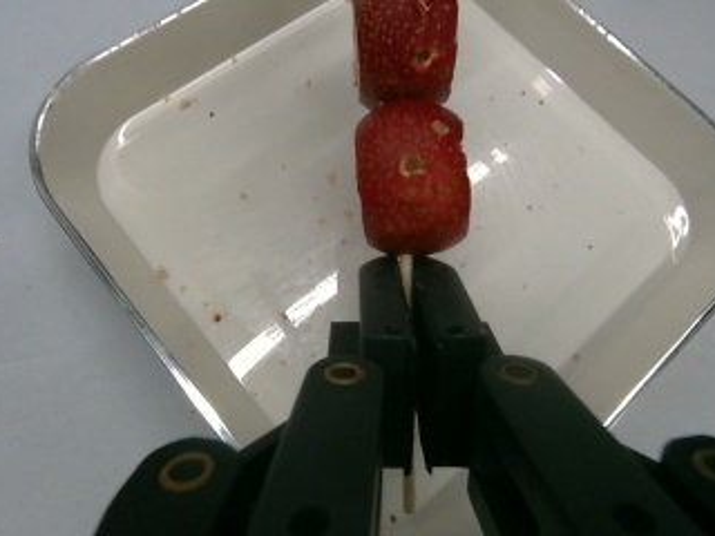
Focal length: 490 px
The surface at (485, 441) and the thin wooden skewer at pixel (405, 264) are 4.0cm apart.
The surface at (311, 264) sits 12.8cm from the camera.
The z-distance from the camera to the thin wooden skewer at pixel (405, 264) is 9.8cm.
